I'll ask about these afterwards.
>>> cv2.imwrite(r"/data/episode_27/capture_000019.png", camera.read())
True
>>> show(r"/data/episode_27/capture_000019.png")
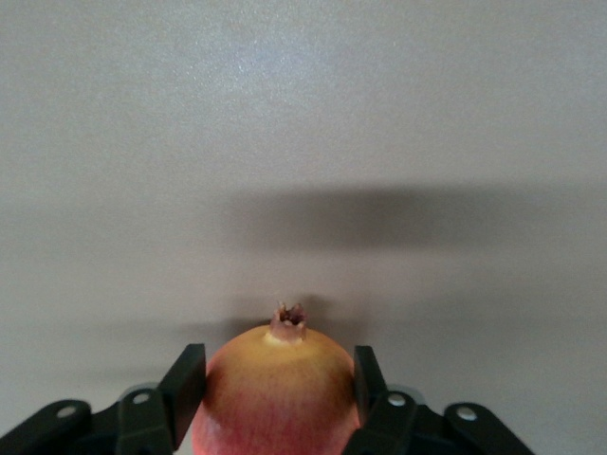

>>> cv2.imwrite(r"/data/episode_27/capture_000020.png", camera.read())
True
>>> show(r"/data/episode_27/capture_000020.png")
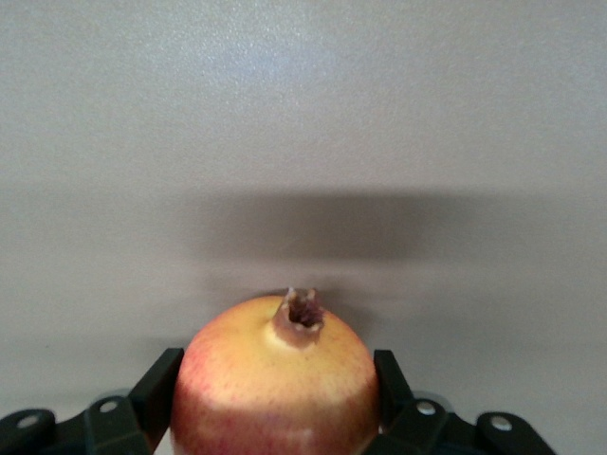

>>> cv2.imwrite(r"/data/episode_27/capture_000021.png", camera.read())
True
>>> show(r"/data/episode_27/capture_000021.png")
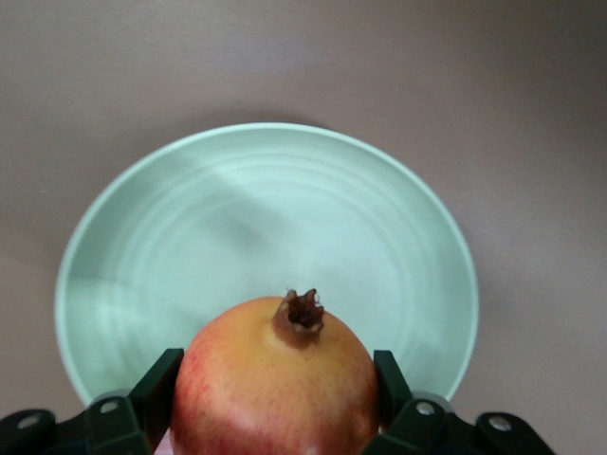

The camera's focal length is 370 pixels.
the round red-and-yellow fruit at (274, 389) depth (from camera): 0.108 m
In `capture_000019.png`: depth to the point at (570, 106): 0.157 m
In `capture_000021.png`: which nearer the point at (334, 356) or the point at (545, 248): the point at (334, 356)
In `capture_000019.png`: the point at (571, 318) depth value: 0.179 m
